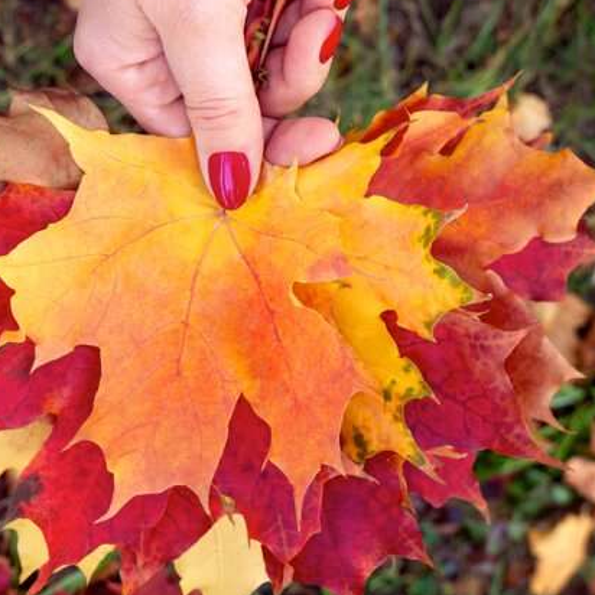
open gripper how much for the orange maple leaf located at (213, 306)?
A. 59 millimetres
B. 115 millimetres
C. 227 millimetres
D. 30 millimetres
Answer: B
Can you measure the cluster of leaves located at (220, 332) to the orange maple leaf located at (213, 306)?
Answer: 7 millimetres
